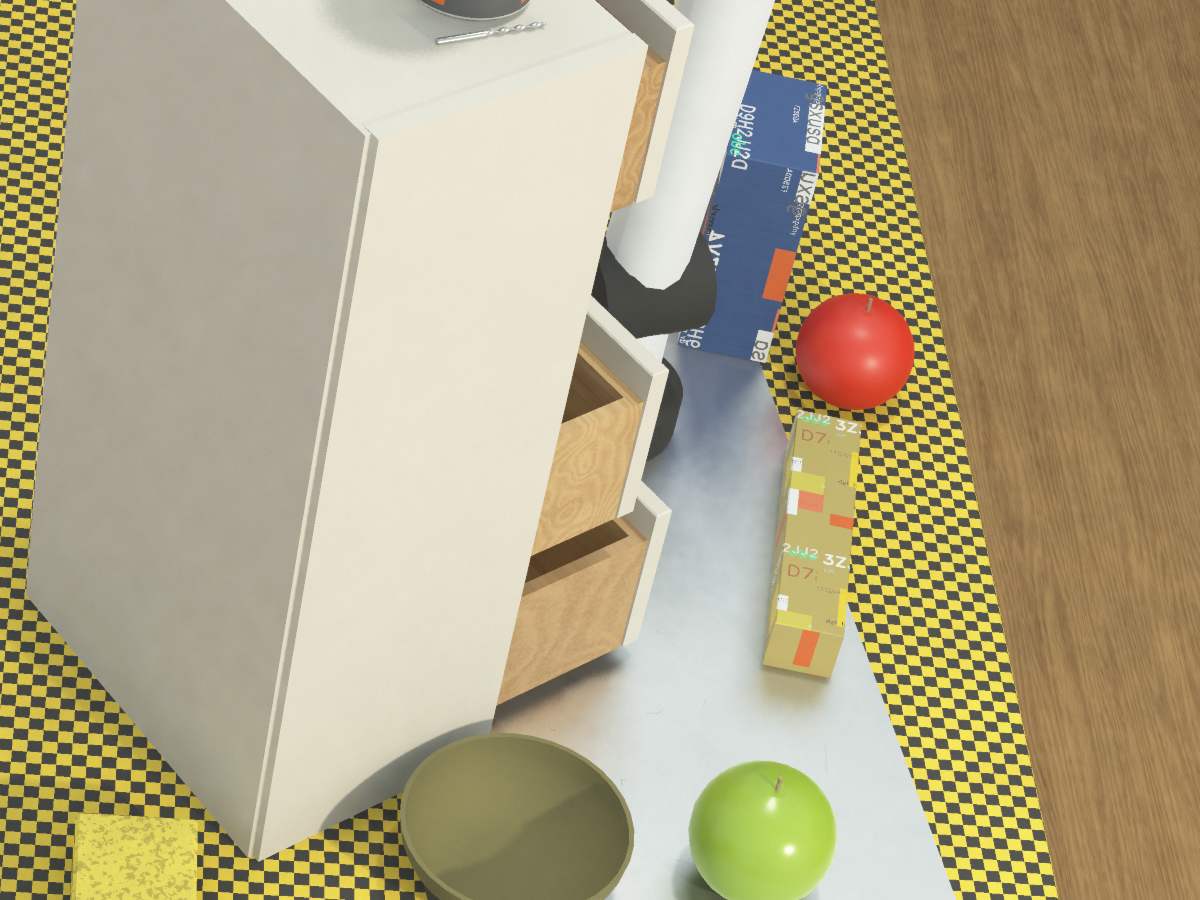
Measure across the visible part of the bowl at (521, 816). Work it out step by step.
True size ≈ 13.0 cm
Edges: (400, 816), (631, 816)
Size in pixels = 631 - 400 = 231 px
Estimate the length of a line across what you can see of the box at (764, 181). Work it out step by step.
True size ≈ 19.1 cm
Edges: (716, 352), (794, 78)
Size in pixels = √((794 - 716)² + (352 - 78)²) = 285 px
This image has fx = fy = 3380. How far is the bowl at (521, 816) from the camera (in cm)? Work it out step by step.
Distance = focal length × true size / size in pixels = 3380 × 13.0 / 231 = 190.2 cm
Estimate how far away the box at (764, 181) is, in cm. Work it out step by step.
Distance = focal length × true size / size in pixels = 3380 × 19.1 / 285 = 226.5 cm
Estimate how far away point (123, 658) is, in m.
1.927
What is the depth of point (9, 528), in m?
2.040
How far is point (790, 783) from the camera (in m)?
1.896
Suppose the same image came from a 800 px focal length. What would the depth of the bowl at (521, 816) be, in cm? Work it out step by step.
Distance = focal length × true size / size in pixels = 800 × 13.0 / 231 = 45.0 cm
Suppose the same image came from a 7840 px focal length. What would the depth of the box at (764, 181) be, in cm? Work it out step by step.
Distance = focal length × true size / size in pixels = 7840 × 19.1 / 285 = 525.4 cm
